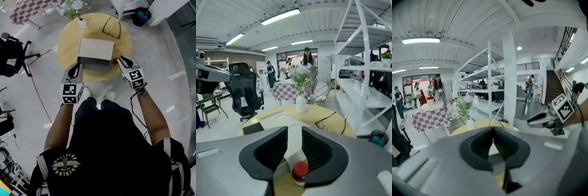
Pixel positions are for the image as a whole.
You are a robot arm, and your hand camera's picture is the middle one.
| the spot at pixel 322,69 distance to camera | 5.0 m |
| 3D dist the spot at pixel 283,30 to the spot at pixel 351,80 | 3.6 m |
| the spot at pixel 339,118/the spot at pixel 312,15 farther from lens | the spot at pixel 312,15 |
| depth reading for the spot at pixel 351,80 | 2.0 m |
